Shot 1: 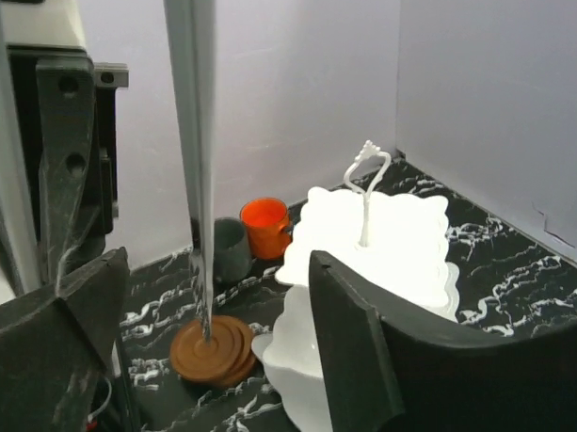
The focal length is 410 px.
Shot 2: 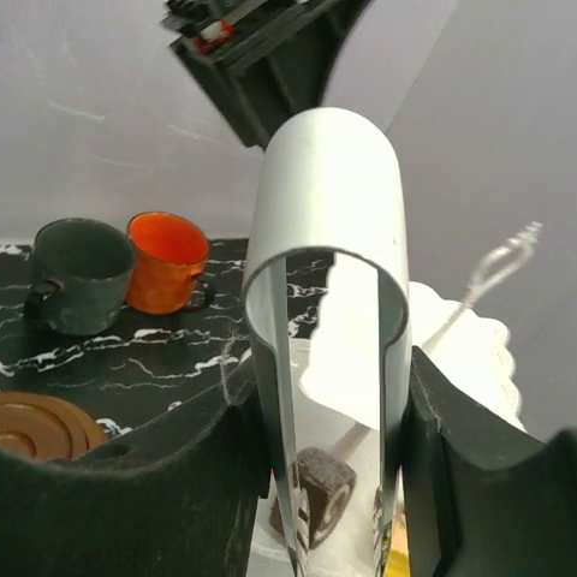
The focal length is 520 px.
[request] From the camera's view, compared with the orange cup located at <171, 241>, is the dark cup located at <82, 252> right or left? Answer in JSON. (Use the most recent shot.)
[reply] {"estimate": "left"}
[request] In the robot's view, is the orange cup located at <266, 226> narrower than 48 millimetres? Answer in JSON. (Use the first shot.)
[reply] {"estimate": false}
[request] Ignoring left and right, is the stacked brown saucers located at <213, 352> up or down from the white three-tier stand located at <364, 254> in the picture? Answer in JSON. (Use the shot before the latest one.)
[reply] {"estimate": "down"}
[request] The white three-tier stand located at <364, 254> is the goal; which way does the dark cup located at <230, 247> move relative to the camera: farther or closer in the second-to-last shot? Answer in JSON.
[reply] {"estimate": "closer"}
